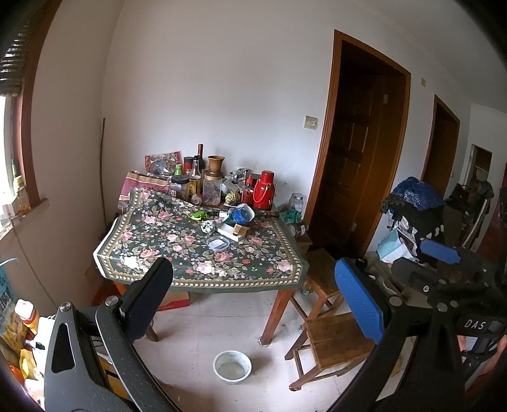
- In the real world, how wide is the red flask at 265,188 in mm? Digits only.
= 104
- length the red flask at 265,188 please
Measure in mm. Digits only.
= 196
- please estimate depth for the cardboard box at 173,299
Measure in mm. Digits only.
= 1047
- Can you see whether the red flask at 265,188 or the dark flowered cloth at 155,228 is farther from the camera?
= red flask
